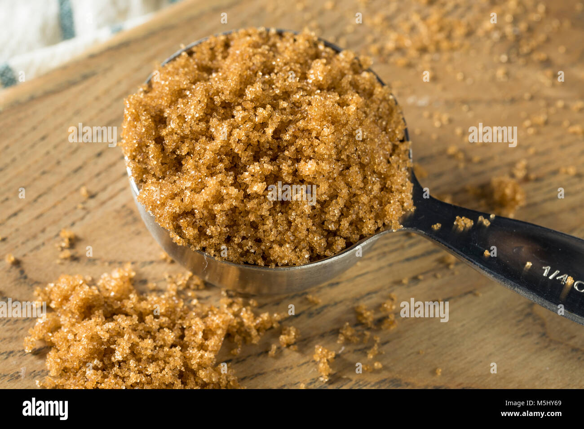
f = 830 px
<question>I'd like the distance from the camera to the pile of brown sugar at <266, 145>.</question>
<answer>17.2 cm.</answer>
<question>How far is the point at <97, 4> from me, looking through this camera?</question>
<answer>25.4 cm.</answer>
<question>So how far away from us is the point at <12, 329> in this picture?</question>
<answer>19.1 cm.</answer>
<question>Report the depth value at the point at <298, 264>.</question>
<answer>17.3 cm.</answer>
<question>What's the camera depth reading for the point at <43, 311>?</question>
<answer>19.2 cm.</answer>
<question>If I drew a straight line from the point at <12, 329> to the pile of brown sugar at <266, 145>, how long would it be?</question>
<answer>7.4 cm.</answer>
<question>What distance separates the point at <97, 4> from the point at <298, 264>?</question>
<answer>12.6 cm.</answer>
